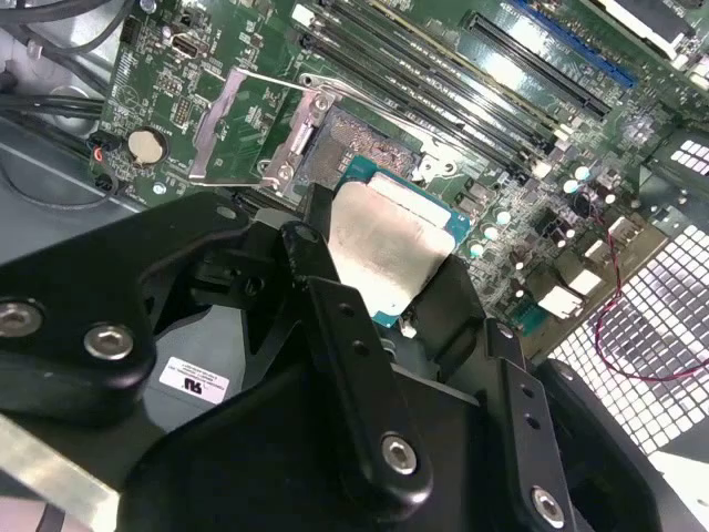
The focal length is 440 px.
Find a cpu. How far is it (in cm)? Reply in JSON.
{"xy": [389, 245], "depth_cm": 14.8}
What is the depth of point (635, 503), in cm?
8.6
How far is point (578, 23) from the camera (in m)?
0.184
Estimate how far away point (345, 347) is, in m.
0.078
